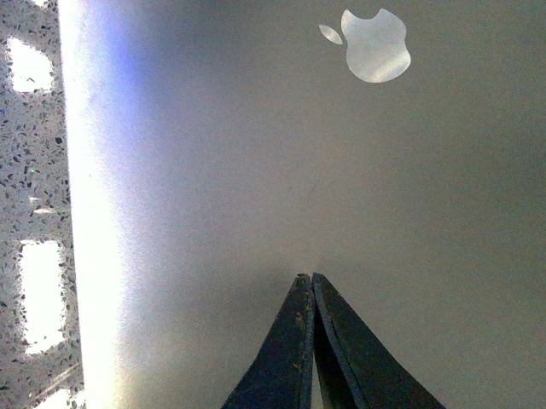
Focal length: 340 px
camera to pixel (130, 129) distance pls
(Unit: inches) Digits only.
4.6
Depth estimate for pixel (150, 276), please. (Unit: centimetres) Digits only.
10.8
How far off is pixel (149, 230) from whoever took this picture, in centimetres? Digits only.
11.0
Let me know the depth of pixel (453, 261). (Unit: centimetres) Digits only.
12.4
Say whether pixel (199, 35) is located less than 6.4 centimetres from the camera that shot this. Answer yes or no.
no
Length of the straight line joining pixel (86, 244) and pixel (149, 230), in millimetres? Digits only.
28
